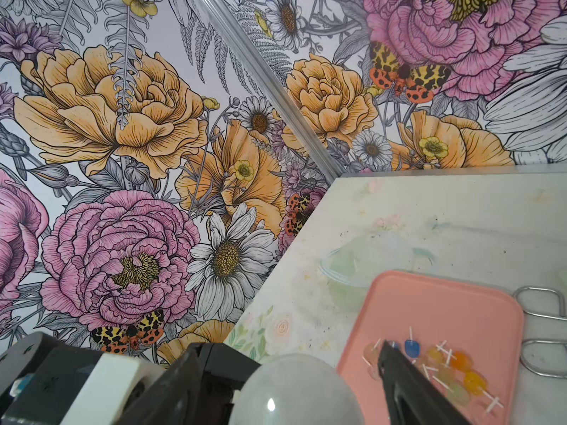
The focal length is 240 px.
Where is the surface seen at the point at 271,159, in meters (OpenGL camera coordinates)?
(-0.038, 0.152, -0.750)

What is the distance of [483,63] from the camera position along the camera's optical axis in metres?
0.38

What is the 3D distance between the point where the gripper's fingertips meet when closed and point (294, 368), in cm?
1.0

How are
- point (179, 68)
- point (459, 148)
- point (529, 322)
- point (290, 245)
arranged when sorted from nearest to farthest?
point (529, 322) < point (459, 148) < point (179, 68) < point (290, 245)

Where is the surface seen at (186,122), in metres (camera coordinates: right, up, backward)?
(-0.247, 0.212, -0.625)

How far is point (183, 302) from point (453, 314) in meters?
0.62

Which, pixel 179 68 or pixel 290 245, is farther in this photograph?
pixel 290 245

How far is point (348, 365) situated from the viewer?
15.84 inches

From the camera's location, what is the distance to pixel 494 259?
36.1cm

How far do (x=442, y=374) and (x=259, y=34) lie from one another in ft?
2.51

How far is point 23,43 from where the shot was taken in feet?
1.56

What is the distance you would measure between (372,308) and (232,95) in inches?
24.04

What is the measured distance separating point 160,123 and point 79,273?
0.37 metres

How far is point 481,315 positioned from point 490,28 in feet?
1.27

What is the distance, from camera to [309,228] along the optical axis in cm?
75.0

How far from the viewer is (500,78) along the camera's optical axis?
1.240 feet

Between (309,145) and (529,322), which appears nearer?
(529,322)

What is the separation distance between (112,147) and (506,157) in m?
0.83

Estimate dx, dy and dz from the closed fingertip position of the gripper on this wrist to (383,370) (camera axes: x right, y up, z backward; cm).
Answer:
(3.4, -0.2, 0.6)

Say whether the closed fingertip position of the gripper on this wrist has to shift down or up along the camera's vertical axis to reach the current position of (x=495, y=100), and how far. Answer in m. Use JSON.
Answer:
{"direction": "up", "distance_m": 0.234}

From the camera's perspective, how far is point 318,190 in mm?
852

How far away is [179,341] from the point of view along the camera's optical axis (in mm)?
658

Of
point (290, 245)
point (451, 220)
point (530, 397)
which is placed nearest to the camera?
point (530, 397)

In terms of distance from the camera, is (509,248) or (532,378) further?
(509,248)

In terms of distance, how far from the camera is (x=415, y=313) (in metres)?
0.38

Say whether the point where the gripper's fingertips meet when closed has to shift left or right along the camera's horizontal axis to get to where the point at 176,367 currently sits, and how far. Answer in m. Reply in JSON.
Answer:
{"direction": "left", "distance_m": 0.039}

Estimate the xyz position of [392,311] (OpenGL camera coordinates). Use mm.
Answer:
(194, -165, -411)
